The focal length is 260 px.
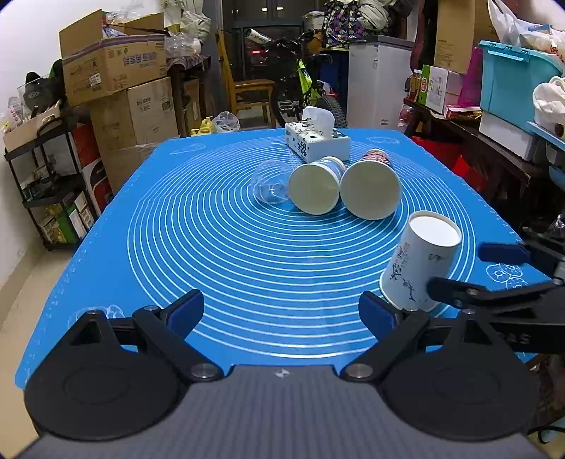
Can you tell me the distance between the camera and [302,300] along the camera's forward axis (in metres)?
0.244

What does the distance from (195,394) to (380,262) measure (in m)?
0.263

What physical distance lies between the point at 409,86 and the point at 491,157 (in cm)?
75.1

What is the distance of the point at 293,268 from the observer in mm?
276

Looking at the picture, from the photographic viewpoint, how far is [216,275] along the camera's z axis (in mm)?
270

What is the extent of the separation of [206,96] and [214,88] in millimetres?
227

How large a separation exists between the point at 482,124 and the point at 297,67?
1.133 m

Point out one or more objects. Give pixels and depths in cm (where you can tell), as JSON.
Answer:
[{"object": "tissue box", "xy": [315, 142], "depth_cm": 45.6}, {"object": "clear cup", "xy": [269, 185]}, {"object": "blue mat", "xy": [247, 254], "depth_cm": 29.6}]

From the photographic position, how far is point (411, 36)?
1.493 metres

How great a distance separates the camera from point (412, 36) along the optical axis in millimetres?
1482

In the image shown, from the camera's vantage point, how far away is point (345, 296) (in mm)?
246

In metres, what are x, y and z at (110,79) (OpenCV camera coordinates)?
(-0.631, -0.555, 0.689)

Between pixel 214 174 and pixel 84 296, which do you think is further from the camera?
pixel 214 174

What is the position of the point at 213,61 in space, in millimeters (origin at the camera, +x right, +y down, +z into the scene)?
(-571, -1391, 1774)

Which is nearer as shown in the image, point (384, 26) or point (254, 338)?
point (254, 338)

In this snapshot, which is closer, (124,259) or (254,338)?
(254,338)

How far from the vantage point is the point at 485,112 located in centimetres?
66.9

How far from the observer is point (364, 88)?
1.532 m
